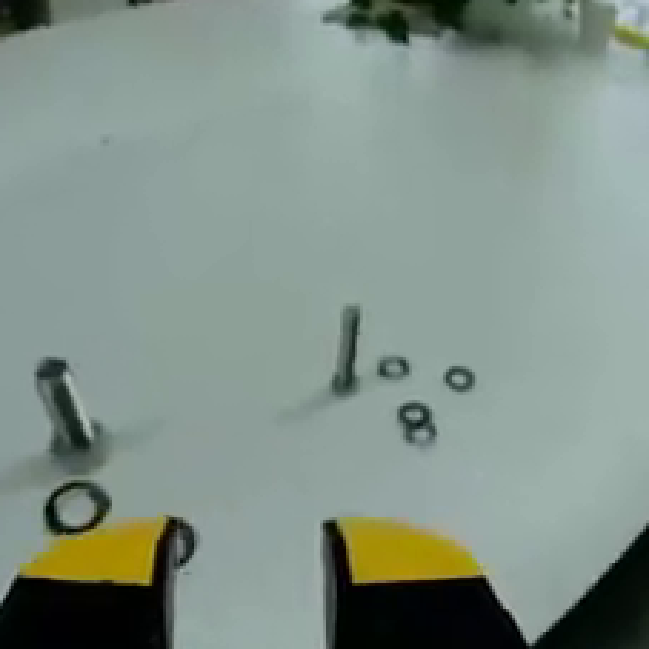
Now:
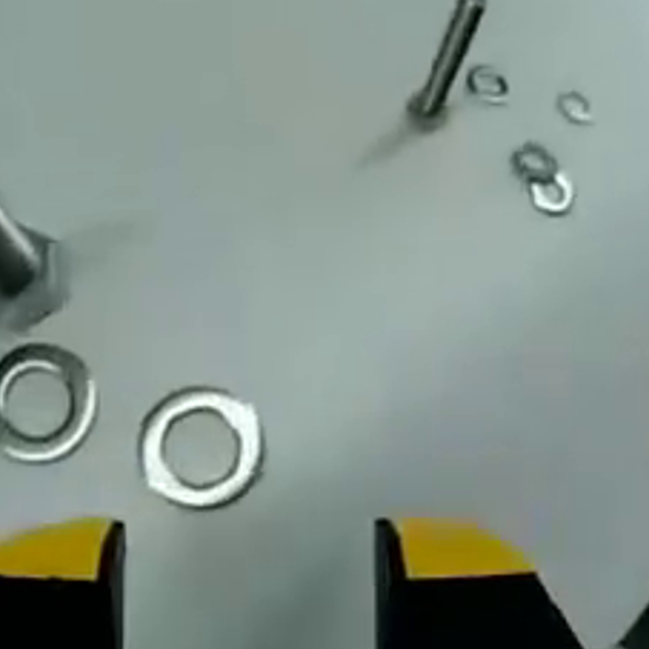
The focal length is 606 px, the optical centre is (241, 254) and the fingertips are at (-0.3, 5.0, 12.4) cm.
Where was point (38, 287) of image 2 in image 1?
[91, 452]
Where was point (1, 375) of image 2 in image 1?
[59, 494]
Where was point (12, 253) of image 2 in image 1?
[81, 427]
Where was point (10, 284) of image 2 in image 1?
[78, 442]
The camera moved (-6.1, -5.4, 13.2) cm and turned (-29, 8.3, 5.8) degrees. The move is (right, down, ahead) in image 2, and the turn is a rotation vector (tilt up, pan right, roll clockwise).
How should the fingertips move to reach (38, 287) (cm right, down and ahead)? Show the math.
In image 1: (91, 452)
Lens distortion: too large to triangulate
Depth by eye ≈ 17.5 cm
Right of the camera ≈ -6.1 cm
Down from the camera ≈ 1.0 cm
From the fingertips = (right, down, depth) - fingertips = (-6.1, 1.0, 17.5) - (-0.3, 5.0, 12.4) = (-5.8, -4.0, 5.1) cm
Between the fingers? no
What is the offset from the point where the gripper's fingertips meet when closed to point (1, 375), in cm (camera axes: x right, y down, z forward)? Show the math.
In image 1: (59, 494)
Lens distortion: too large to triangulate
Depth by eye ≈ 17.6 cm
Right of the camera ≈ -7.5 cm
Down from the camera ≈ 3.8 cm
From the fingertips = (right, down, depth) - fingertips = (-7.5, 3.8, 17.6) - (-0.3, 5.0, 12.4) = (-7.2, -1.2, 5.2) cm
Between the fingers? no
